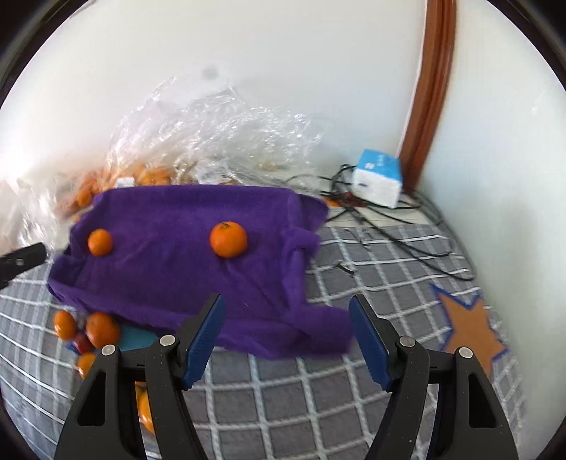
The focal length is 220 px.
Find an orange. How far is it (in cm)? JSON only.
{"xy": [229, 238], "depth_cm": 23.3}
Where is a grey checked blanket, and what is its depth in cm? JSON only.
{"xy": [248, 404], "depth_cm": 14.4}
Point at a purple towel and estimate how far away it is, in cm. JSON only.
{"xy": [162, 269], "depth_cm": 22.7}
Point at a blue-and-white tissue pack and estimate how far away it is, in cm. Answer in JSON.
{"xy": [376, 179], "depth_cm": 34.5}
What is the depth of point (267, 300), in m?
0.21
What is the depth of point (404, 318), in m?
0.21
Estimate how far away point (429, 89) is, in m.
0.33
